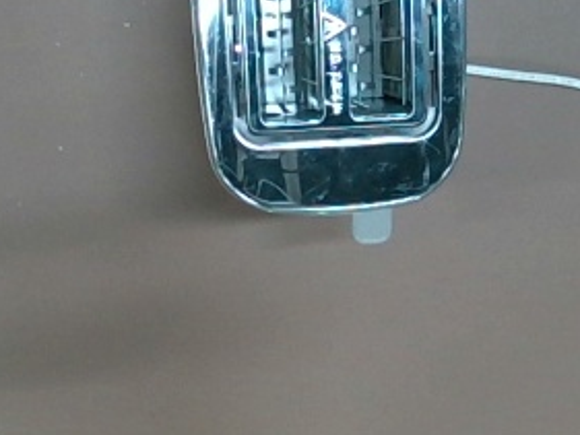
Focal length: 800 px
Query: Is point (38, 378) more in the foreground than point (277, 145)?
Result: No.
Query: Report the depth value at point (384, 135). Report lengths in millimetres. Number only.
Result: 459
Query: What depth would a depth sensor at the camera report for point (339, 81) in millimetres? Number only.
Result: 456
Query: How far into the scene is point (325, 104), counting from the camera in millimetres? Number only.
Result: 459
